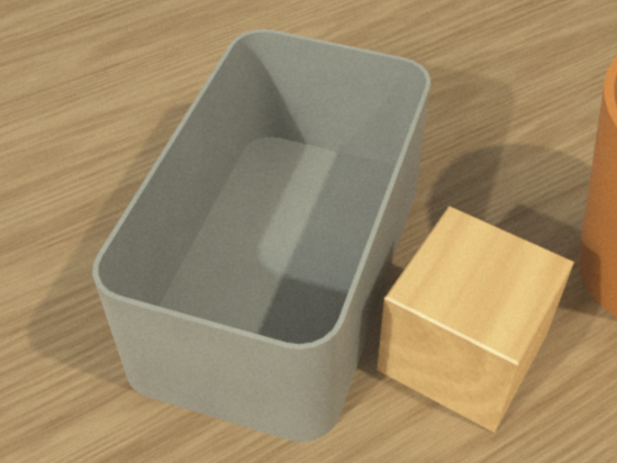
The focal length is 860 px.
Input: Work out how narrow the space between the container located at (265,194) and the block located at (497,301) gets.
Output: 0.3 inches
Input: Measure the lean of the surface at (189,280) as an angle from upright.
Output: 90°
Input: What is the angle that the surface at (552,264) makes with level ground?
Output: 0°
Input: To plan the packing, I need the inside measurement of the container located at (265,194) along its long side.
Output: 4.9 inches
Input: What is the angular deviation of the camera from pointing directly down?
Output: 39°
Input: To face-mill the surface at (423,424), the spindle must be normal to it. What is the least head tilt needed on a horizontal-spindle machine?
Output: 90°
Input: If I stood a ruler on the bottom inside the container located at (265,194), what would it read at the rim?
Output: 2.1 inches
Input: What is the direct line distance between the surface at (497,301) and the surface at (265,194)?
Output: 4.6 inches
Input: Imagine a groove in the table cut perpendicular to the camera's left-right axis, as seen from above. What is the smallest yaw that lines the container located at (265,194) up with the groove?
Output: 19°
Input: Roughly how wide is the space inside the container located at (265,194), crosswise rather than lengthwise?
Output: 2.8 inches
